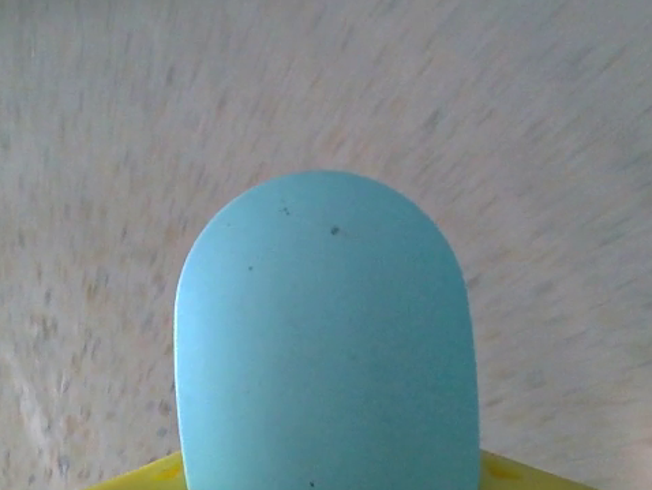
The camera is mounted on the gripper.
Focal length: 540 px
Q1. Give me the direct distance from the spot at (x=83, y=152) to the teal oval charging case near (x=325, y=370).
A1. approx. 19.0 centimetres

Q2. At what distance from the camera does the teal oval charging case near (x=325, y=370) appear?
A2. approx. 7.3 centimetres

Q3. Distance of the spot at (x=173, y=202) from the lens?
A3. approx. 21.4 centimetres

Q4. Along the optical axis, what's the offset from the spot at (x=439, y=195) to the spot at (x=100, y=18)?
A4. approx. 3.8 centimetres

Q5. If I'm looking through this camera, how far away is the spot at (x=366, y=17)?
A5. approx. 24.8 centimetres

Q6. The spot at (x=255, y=485) or the spot at (x=14, y=133), farther from camera?
A6. the spot at (x=14, y=133)

